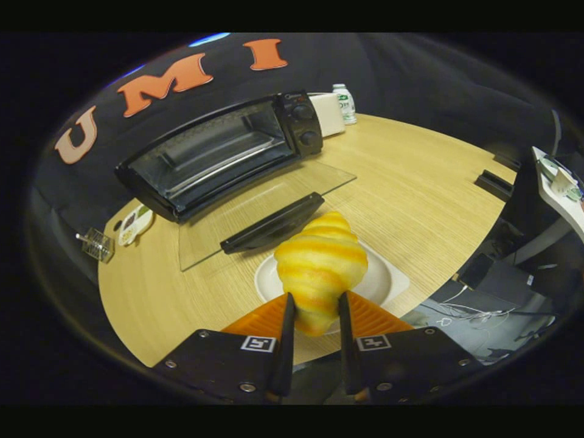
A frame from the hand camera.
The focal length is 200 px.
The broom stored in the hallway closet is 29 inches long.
Question: The point at column 289, row 118 is less than 800 millimetres from camera, true? Reply YES or NO.
Answer: YES

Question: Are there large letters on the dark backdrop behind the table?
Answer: Yes, there are.

Question: Based on this photo, what's the distance between the point at column 166, row 325 and the croissant at column 321, row 264? Measure in mm. Number only.
Answer: 277

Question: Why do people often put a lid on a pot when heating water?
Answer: A lid traps heat and steam so the water boils faster.

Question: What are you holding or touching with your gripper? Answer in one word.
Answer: Croissant

Question: Which one is closer up, the point at column 210, row 282 or the croissant at column 321, row 264?
Answer: croissant at column 321, row 264

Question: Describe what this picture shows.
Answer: A gripper with orange fingers holds a yellow croissant over a white plate on a wooden table, with a black toaster oven behind it and large letters on a dark backdrop.

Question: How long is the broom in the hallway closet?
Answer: 29 inches

Question: How far back from the lens is the long black handle at column 272, row 224? Measure in mm. Number only.
Answer: 240

